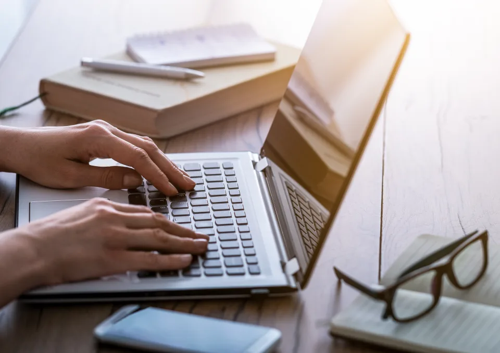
Question: Tell me the distance from the viewpoint to the eyeglass frame. Measure in millimeters. Digits only.
Answer: 823

Question: The eyeglasses — depth in millimeters? Digits only.
Answer: 852

Question: Measure the straight-line distance from the eyeglass frame at x=421, y=268 to the eyeglasses at x=430, y=277. Measure in millimeters. Digits only.
Answer: 34

